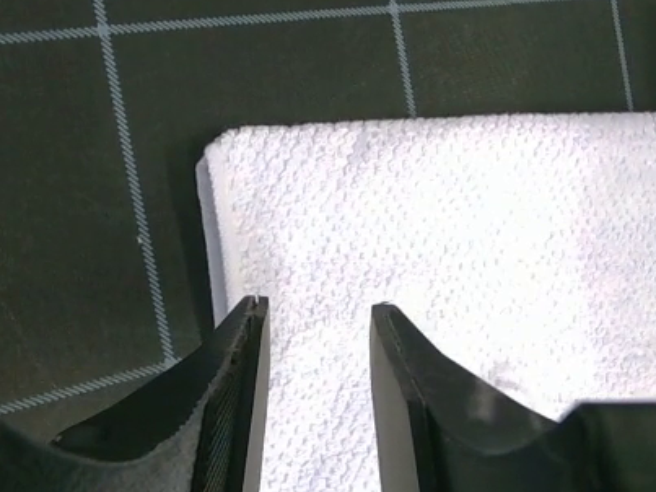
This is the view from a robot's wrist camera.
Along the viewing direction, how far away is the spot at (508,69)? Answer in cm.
25.6 centimeters
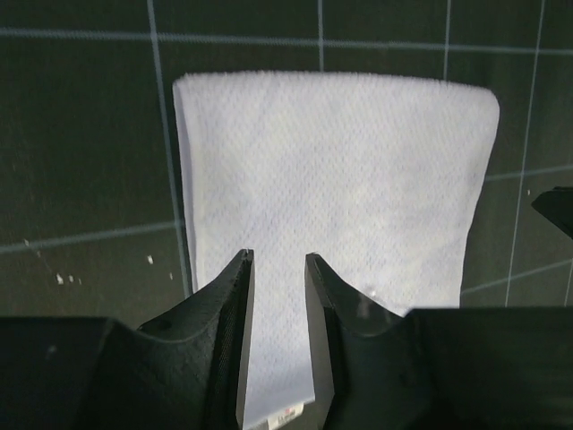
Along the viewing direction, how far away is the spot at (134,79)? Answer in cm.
19.5 centimeters
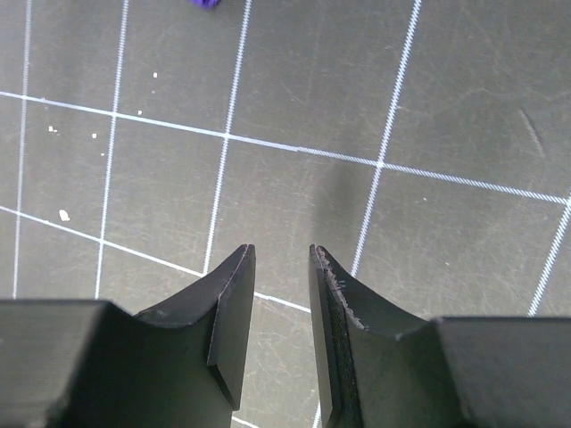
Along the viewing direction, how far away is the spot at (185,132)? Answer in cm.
26.2 centimeters
